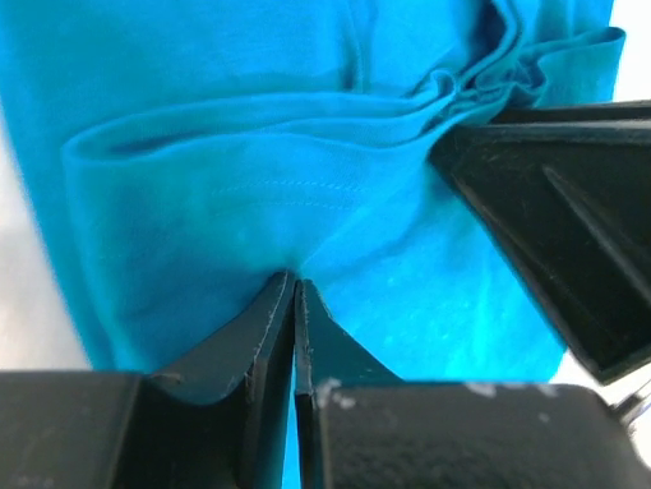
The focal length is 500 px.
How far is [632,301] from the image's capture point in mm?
126

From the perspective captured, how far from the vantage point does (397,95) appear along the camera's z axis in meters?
0.15

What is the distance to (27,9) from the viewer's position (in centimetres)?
8.9

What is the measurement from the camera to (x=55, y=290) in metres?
0.11

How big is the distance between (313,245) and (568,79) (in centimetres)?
12.2

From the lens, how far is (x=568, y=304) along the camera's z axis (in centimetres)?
13.5

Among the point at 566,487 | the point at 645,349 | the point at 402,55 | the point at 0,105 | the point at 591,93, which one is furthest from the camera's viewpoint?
the point at 591,93

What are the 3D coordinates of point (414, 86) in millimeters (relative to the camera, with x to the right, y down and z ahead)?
(26, -47, 149)

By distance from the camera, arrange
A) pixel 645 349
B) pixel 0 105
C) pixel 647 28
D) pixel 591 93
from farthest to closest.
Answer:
pixel 647 28, pixel 591 93, pixel 645 349, pixel 0 105

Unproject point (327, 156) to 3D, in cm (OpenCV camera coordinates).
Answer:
(0.0, -2.4, 13.6)

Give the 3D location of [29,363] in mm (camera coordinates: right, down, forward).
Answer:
(-70, 28, 116)

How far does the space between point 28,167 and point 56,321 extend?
3.8 cm

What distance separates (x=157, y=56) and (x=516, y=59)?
0.12 meters

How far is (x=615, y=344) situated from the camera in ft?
0.42

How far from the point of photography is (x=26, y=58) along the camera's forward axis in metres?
0.09

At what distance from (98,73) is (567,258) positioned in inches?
4.87

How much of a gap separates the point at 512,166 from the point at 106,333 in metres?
0.12

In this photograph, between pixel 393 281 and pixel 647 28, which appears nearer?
pixel 393 281

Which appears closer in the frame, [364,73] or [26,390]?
[26,390]

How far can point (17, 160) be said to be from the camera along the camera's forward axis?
0.320 ft

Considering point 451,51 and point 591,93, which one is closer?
point 451,51

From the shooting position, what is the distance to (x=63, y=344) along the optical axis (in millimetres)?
119
